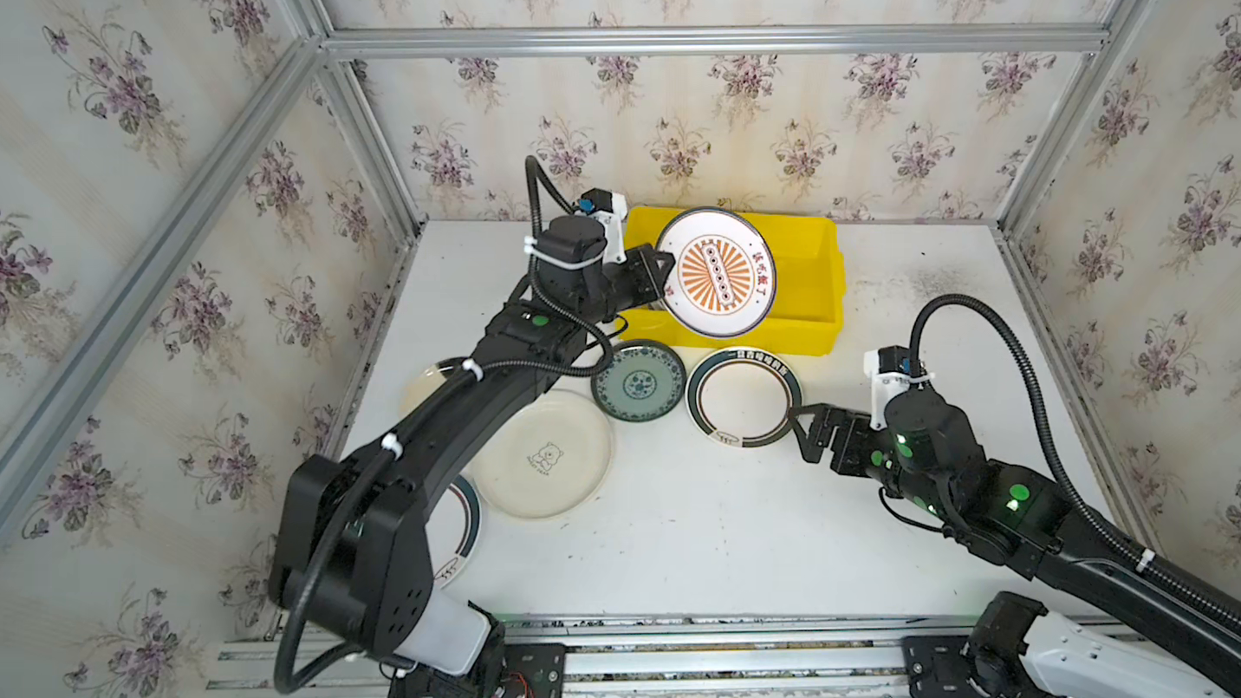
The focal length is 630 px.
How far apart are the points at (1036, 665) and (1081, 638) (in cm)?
5.1
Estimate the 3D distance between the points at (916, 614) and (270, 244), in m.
0.997
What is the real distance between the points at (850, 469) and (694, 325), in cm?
25.8
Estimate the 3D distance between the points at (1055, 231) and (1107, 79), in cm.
27.6
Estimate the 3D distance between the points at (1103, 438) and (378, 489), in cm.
104.8
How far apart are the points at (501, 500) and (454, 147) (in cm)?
64.9
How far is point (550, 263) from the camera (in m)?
0.620
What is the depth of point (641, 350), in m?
1.033
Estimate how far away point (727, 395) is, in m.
0.985
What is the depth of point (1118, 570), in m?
0.489
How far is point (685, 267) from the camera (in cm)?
83.5
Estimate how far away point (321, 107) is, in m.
0.998
